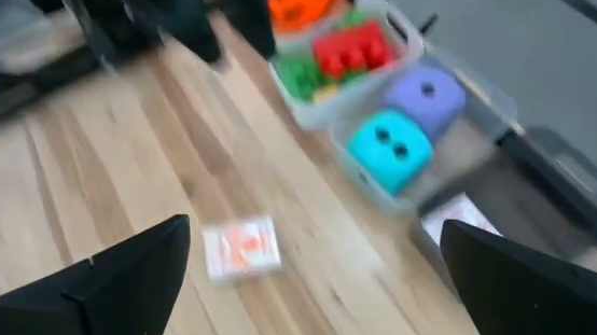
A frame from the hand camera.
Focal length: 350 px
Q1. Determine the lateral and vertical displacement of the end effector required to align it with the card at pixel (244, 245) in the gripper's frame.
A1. left: 63mm and down: 188mm

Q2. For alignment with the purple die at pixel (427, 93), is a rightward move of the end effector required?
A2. yes

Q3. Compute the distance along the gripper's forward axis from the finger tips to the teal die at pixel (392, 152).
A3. 289mm

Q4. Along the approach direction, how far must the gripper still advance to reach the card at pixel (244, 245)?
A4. 287mm

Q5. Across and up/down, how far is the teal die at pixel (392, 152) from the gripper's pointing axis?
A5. right: 113mm and down: 65mm

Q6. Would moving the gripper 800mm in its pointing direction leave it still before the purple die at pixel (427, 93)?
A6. no

